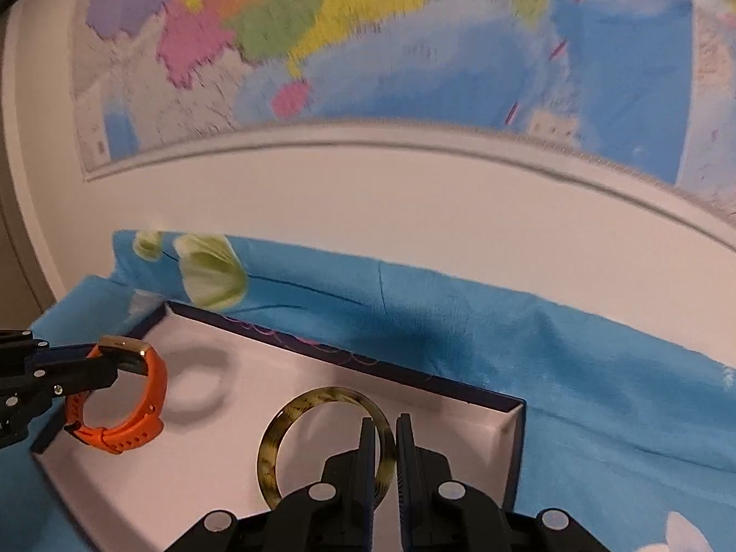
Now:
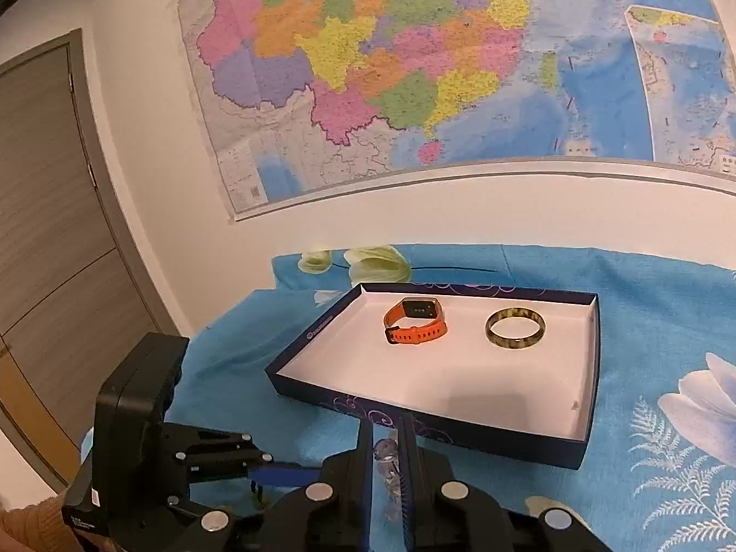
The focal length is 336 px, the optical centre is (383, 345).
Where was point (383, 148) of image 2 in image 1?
[229, 92]
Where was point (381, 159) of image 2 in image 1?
[223, 109]
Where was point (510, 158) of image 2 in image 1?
[420, 121]
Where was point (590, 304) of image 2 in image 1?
[510, 412]
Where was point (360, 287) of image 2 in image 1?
[165, 305]
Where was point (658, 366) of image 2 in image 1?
hidden
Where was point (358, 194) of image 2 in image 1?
[194, 159]
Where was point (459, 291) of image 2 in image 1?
[288, 344]
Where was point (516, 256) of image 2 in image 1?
[399, 285]
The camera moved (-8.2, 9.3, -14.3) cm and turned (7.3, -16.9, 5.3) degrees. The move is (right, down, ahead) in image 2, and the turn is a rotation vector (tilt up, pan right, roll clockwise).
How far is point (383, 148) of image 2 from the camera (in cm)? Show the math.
Match in image 1: (229, 92)
Lens distortion: too large to triangulate
Estimated depth ≈ 40.6 cm
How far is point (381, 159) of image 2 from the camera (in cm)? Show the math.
Match in image 1: (223, 109)
Lens distortion: too large to triangulate
Estimated depth ≈ 42.0 cm
